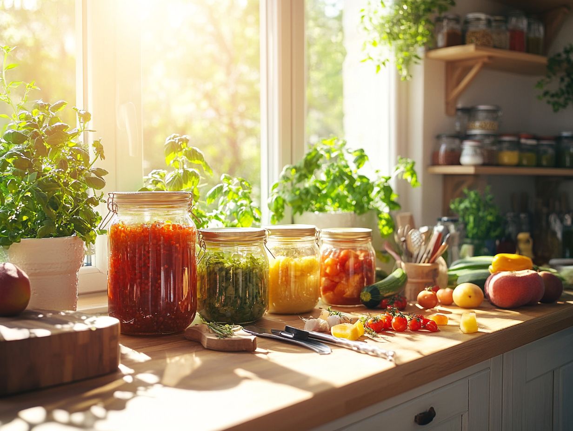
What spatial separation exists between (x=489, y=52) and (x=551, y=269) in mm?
796

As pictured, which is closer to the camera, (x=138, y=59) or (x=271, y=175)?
(x=138, y=59)

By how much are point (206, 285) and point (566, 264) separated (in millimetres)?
1225

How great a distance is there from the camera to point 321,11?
2043mm

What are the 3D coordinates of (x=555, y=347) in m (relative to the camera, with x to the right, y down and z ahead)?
(0.65, 0.32, 1.45)

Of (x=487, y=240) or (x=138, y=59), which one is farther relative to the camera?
(x=487, y=240)

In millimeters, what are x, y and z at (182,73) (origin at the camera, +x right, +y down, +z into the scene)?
(-315, -430, 1819)

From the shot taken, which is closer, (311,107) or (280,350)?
(280,350)

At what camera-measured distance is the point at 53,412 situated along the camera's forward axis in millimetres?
778

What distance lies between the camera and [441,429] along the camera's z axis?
111 cm

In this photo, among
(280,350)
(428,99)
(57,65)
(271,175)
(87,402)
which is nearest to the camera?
(87,402)

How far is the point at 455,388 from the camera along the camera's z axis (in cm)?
114

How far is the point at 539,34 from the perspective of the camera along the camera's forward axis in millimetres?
2371

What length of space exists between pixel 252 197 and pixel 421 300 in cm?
70

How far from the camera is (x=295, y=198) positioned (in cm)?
173

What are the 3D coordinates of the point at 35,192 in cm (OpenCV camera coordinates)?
(-45, -4, 107)

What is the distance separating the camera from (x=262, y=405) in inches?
31.6

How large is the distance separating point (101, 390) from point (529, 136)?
1.97 metres

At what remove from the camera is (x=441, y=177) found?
2.34 metres

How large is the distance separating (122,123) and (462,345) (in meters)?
0.96

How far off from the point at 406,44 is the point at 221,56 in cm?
65

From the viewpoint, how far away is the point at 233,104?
1997mm

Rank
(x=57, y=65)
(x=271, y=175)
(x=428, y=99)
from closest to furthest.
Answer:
(x=57, y=65), (x=271, y=175), (x=428, y=99)
